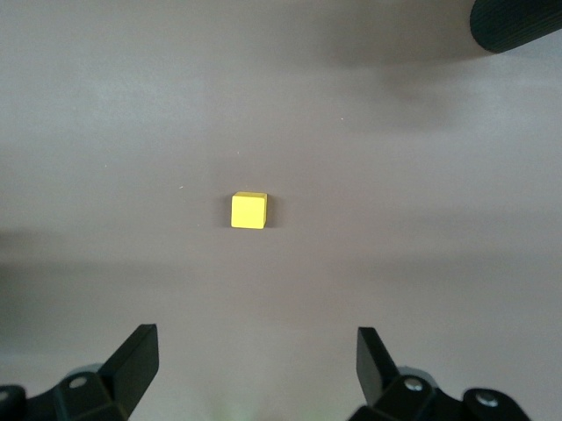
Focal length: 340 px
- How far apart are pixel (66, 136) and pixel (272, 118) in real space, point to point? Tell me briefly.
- In the real scene, pixel (66, 136) and pixel (272, 118) are separated by 34.1 cm, point to point.
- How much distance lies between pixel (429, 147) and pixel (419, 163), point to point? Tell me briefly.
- A string stretched from pixel (429, 147) to pixel (419, 163) would measure 2.9 cm.
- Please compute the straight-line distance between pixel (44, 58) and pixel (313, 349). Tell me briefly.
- A straight line from pixel (44, 58) to pixel (313, 349) would be 66.2 cm long.
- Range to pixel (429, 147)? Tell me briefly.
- Seen from the camera, pixel (429, 147) lies at a depth of 53.9 cm.
